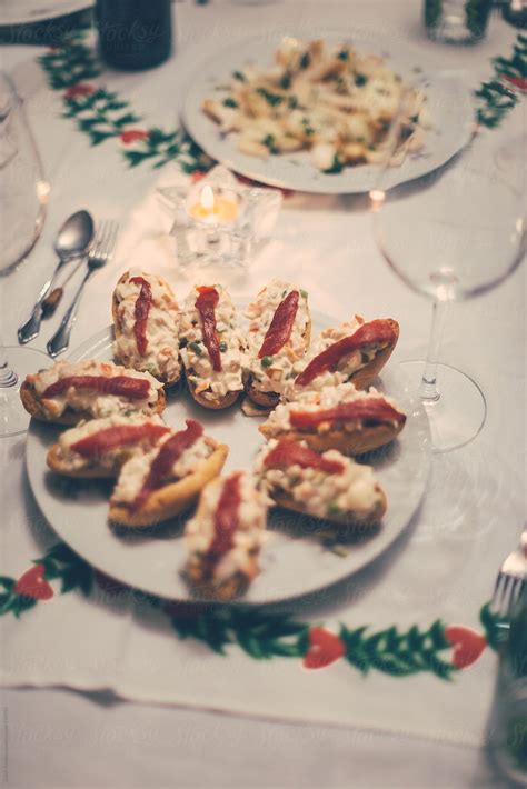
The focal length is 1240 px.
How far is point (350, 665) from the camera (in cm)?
79.8
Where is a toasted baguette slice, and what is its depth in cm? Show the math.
Position in the image: (69, 412)
Edge pixels: (23, 406), (163, 410)
Size in pixels = √((163 − 23)² + (410 − 406)²) = 140 px
Actual size ≈ 9.8 cm
Depth = focal length × actual size ÷ size in pixels = 1240 × 9.8 ÷ 140 = 86.8 cm
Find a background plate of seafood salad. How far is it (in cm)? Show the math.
Position in the image: (326, 111)
Edge pixels: (186, 105), (473, 116)
Size in pixels = √((473 − 186)² + (116 − 105)²) = 287 px
Actual size ≈ 25.6 cm
Depth = focal length × actual size ÷ size in pixels = 1240 × 25.6 ÷ 287 = 110.6 cm
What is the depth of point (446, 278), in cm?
82.9
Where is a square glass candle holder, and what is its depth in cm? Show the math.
Position in the image: (220, 219)
Edge pixels: (172, 226), (278, 211)
Size in pixels = √((278 − 172)² + (226 − 211)²) = 107 px
Actual size ≈ 8.9 cm
Depth = focal length × actual size ÷ size in pixels = 1240 × 8.9 ÷ 107 = 103.1 cm
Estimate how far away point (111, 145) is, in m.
1.148
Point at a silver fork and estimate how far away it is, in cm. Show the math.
Position in the image: (93, 265)
Edge pixels: (51, 357), (113, 222)
Size in pixels = √((113 − 51)² + (357 − 222)²) = 149 px
Actual size ≈ 12.3 cm
Depth = focal length × actual size ÷ size in pixels = 1240 × 12.3 ÷ 149 = 102.4 cm
